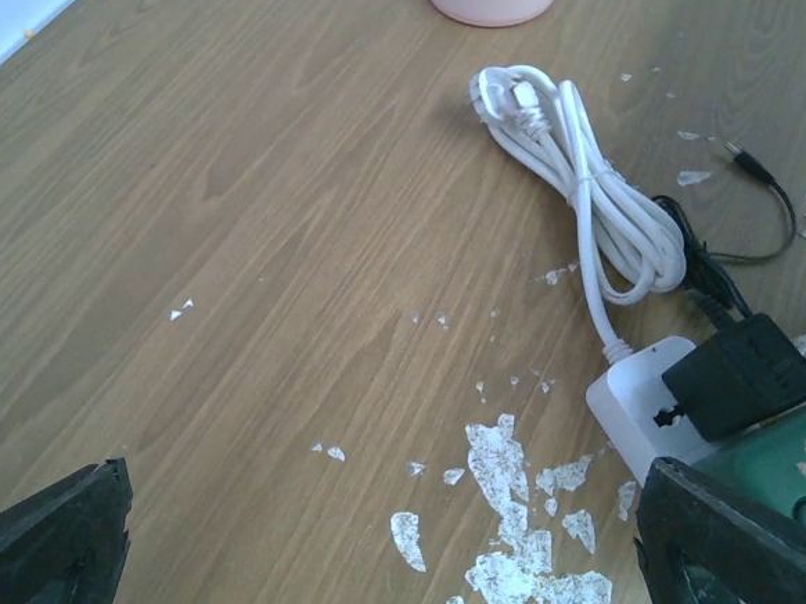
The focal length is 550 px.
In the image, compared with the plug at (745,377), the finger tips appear lower.
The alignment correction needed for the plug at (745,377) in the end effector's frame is 135 millimetres to the right and 38 millimetres down.
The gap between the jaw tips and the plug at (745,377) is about 169 millimetres.
